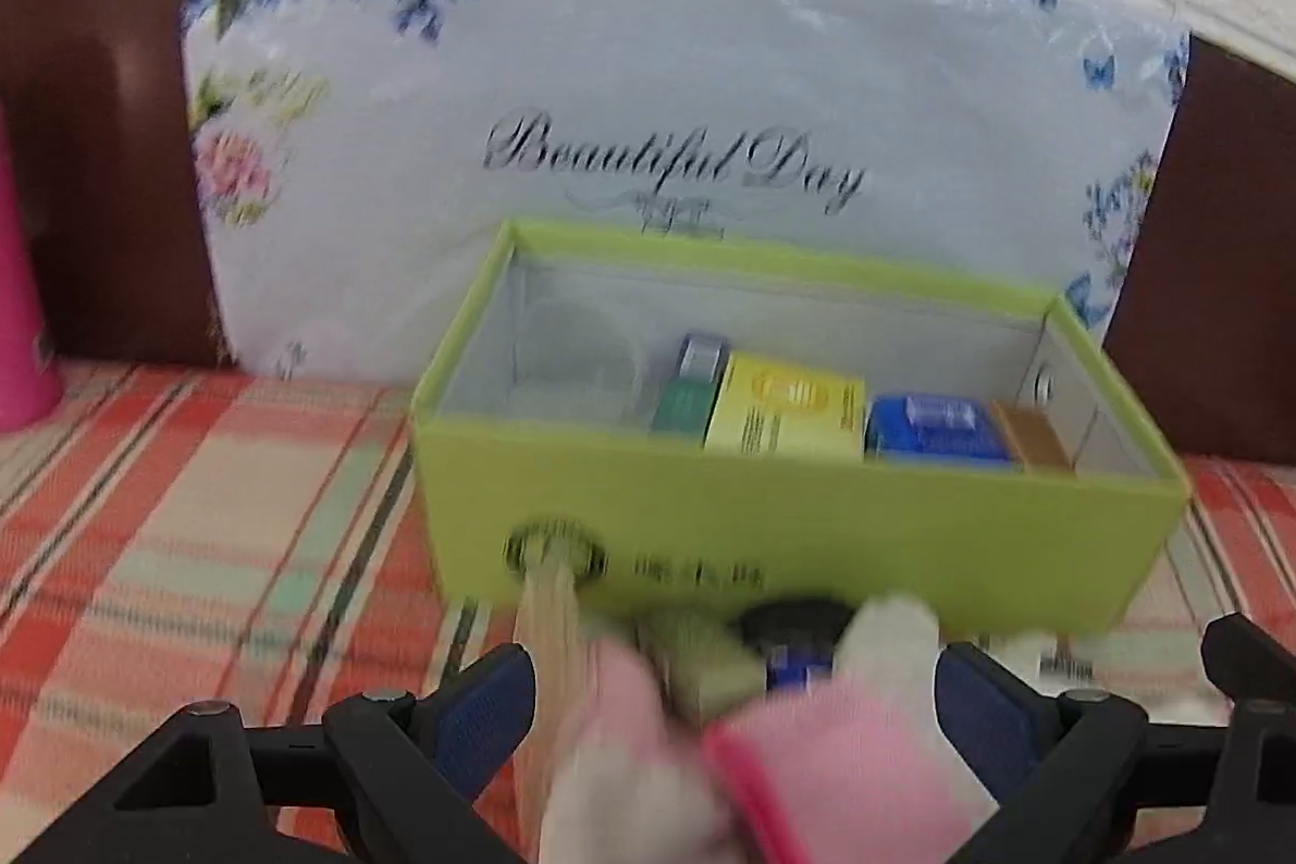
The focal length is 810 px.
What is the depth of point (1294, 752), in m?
0.075
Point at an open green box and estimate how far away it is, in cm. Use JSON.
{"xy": [801, 532], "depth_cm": 27.1}
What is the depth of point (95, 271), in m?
0.353
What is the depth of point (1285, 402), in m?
0.448
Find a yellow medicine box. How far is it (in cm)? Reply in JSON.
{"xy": [786, 407], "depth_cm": 35.7}
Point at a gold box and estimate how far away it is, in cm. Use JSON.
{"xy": [1032, 433], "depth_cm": 37.6}
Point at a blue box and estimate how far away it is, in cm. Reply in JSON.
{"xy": [937, 428], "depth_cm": 33.3}
